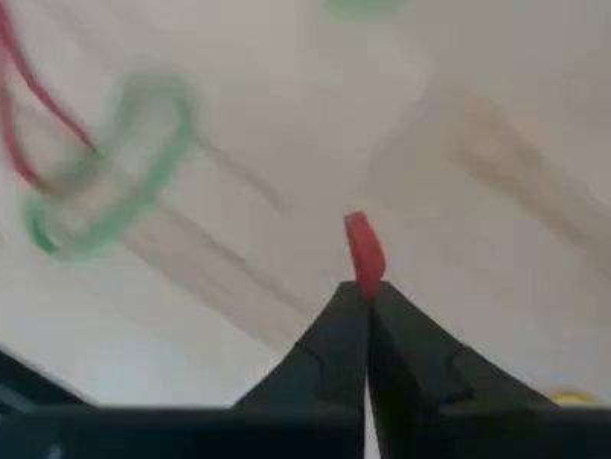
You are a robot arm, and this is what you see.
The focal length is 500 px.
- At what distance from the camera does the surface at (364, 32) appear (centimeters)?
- Approx. 15.9 cm.
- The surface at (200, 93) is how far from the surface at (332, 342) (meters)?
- Approx. 0.116 m.
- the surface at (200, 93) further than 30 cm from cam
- No.
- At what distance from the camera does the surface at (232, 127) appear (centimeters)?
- Approx. 16.9 cm.
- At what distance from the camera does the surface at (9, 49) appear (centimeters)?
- Approx. 16.4 cm.
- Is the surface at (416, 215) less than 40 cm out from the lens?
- Yes.
